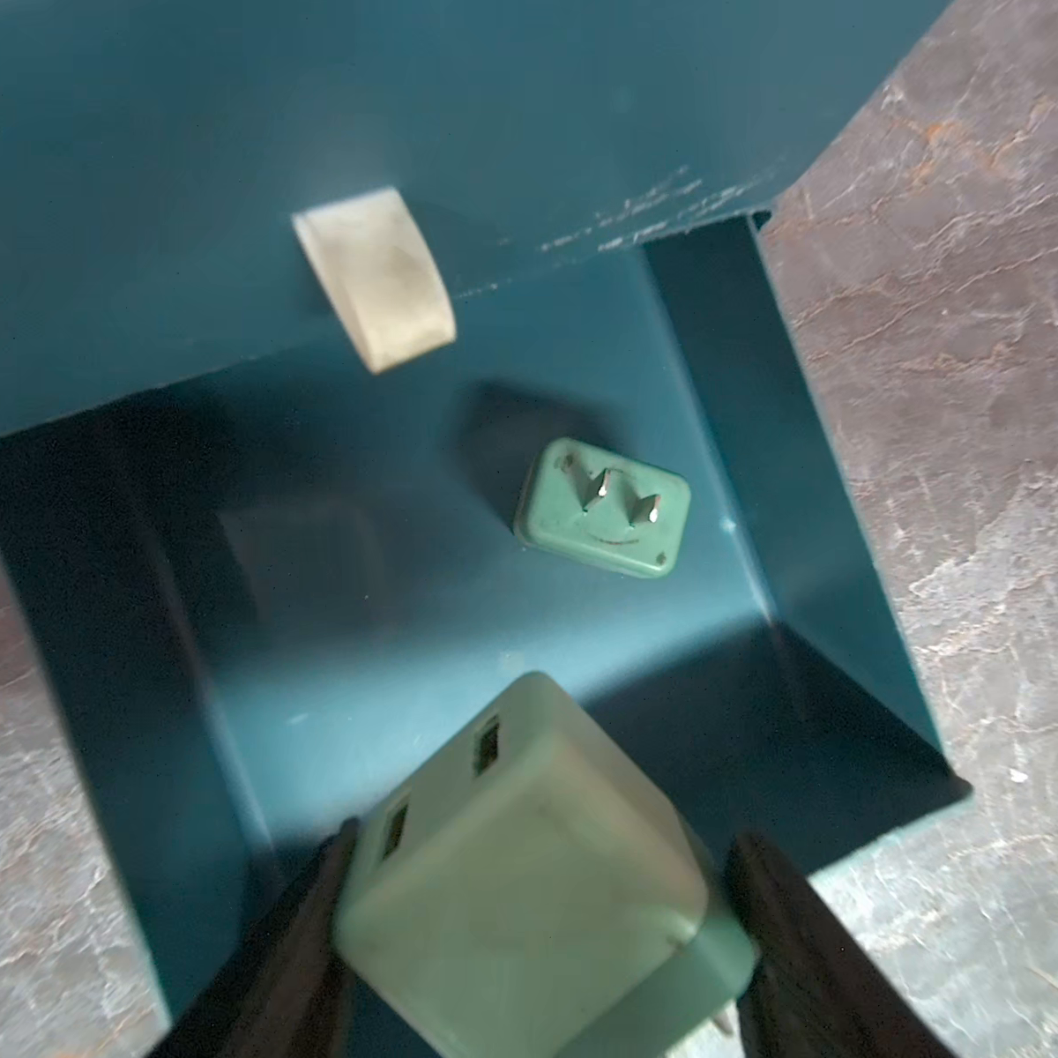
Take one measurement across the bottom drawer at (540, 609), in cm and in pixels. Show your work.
Real span ≈ 18.6 cm
Opposite edges: (77, 758), (853, 510)
Span in pixels = √((853 − 77)² + (758 − 510)²) = 815 px
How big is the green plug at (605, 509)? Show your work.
Real span ≈ 4.3 cm
Opposite edges: (526, 484), (683, 534)
Span in pixels = √((683 − 526)² + (534 − 484)²) = 165 px
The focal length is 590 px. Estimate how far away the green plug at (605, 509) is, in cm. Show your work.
Depth = focal length × real span / span in pixels = 590 × 4.3 / 165 = 15.4 cm
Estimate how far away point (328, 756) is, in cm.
18.4
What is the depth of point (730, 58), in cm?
8.0
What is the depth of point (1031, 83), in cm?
23.3
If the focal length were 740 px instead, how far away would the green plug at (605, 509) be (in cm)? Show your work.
Depth = focal length × real span / span in pixels = 740 × 4.3 / 165 = 19.3 cm
